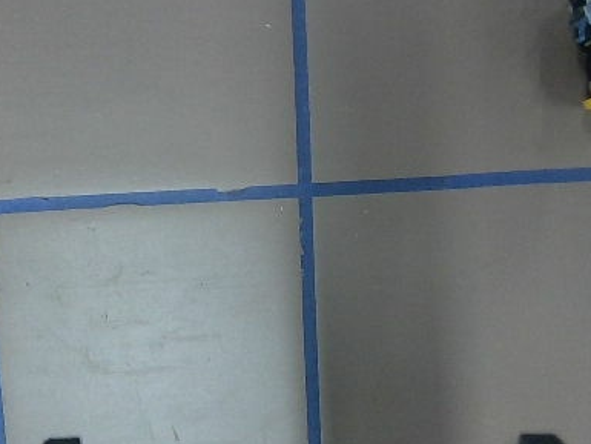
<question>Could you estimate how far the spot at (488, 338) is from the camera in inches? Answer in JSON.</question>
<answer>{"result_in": 20.9}</answer>
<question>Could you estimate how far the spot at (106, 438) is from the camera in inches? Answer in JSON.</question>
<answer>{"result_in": 20.6}</answer>
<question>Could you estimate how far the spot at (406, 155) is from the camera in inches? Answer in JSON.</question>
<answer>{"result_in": 20.4}</answer>
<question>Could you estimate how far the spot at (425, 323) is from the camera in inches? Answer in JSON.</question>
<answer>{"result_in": 20.8}</answer>
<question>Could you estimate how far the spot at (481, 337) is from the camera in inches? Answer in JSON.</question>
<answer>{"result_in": 20.9}</answer>
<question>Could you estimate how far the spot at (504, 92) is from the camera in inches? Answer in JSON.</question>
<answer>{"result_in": 20.4}</answer>
